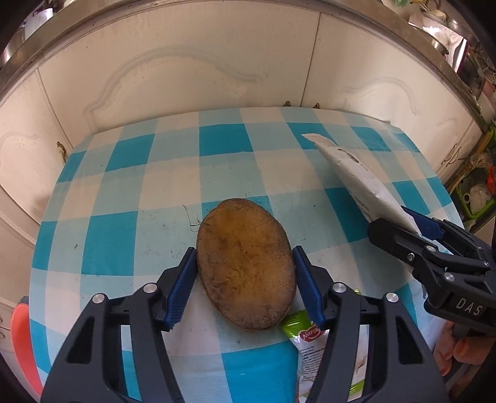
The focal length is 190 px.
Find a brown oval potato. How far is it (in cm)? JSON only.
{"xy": [243, 251], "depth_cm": 11.2}
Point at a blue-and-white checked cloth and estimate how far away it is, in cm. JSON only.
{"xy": [131, 192], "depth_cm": 15.4}
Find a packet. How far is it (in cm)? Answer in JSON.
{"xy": [309, 339], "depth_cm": 8.2}
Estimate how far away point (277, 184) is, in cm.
16.9
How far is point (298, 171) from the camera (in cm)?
17.9
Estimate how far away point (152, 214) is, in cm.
14.3
